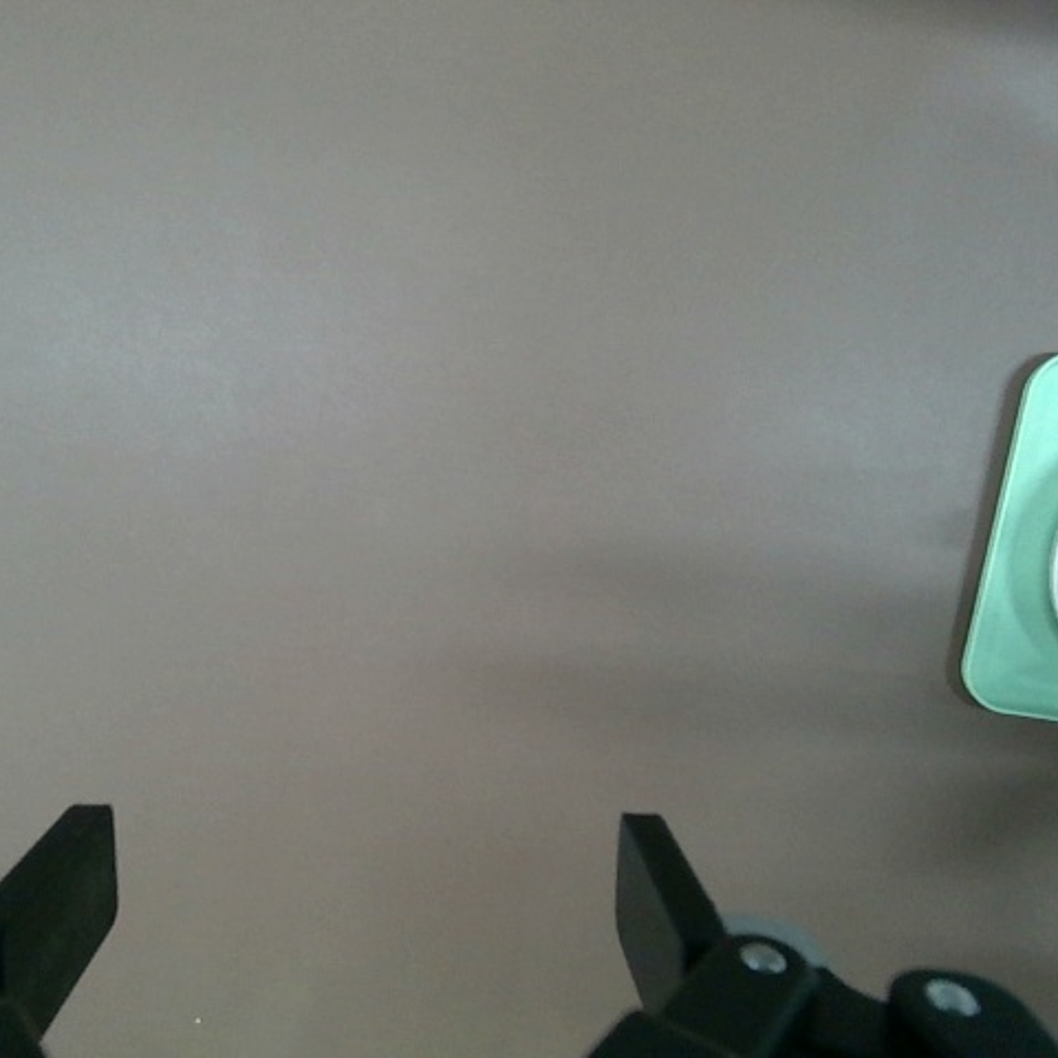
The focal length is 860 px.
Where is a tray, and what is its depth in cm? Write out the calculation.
Location: (1032, 530)
Edge pixels: (1038, 366), (1038, 717)
Span in pixels = 717 − 366 = 351 px
Physical span ≈ 25.6 cm
Distance from the camera = focal length × physical span / span in pixels = 860 × 25.6 / 351 = 62.7 cm
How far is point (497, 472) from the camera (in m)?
0.622
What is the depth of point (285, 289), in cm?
61.1
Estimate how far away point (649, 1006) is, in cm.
12.8
